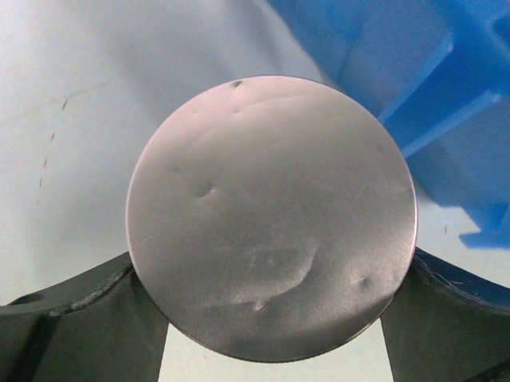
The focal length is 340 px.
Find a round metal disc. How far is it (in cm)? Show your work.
Location: (272, 212)
Endpoints: (127, 219), (416, 219)
Span in the image = 416 − 127 = 289 px
Physical span ≈ 7.9 cm
Distance = focal length × physical span ÷ span in the image = 340 × 7.9 ÷ 289 = 9.3 cm
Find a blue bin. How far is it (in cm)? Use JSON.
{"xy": [491, 113], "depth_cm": 10.5}
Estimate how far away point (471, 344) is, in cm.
6.7
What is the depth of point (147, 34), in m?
0.202
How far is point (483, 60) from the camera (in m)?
0.093
